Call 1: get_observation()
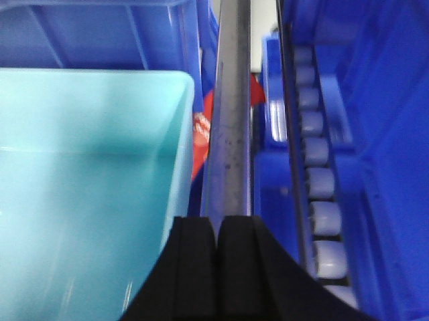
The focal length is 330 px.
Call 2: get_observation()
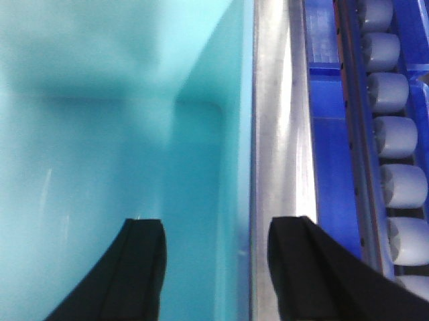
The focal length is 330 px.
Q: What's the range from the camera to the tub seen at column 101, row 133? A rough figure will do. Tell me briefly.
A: The depth is 217 millimetres.
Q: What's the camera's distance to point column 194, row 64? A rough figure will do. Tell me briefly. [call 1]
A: Estimated at 268 millimetres.
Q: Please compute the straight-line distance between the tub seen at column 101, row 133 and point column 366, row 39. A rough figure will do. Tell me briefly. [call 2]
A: 209 millimetres
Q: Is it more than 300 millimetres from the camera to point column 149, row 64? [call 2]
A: No
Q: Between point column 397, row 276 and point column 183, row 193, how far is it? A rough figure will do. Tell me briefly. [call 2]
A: My estimate is 141 millimetres.
